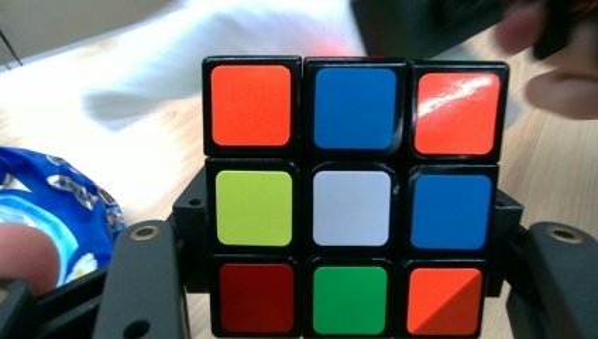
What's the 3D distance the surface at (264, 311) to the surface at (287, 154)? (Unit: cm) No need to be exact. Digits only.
4
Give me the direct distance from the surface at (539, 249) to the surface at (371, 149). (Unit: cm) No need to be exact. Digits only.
4
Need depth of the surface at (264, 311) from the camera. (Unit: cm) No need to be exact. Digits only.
7
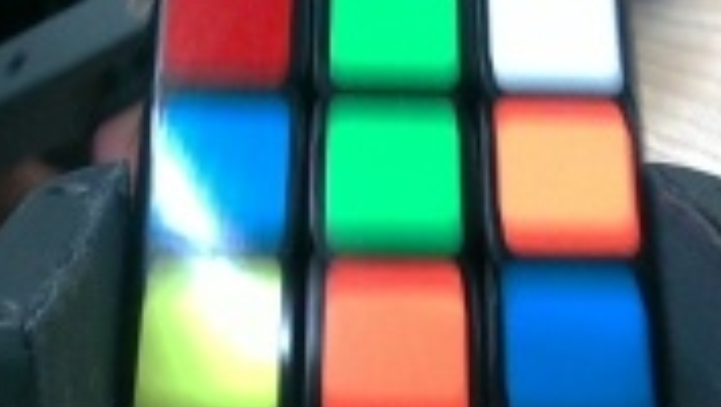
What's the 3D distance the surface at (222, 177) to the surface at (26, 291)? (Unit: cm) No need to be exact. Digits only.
5
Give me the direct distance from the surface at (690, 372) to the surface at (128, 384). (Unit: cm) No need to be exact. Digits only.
6
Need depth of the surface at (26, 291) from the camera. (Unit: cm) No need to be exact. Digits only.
7
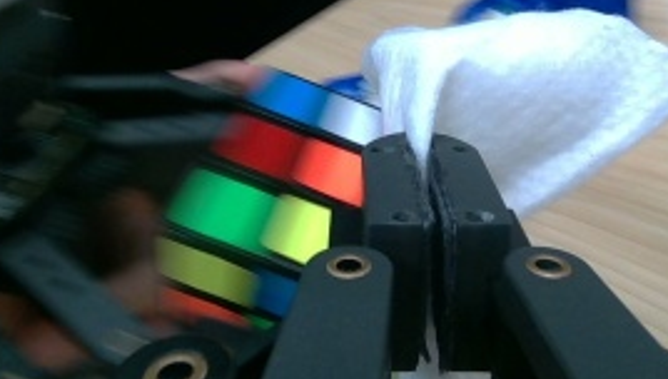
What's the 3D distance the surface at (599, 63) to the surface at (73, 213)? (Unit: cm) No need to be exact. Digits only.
14
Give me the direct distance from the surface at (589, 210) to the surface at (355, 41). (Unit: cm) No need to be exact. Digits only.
27
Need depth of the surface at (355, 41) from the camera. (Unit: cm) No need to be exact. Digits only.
45
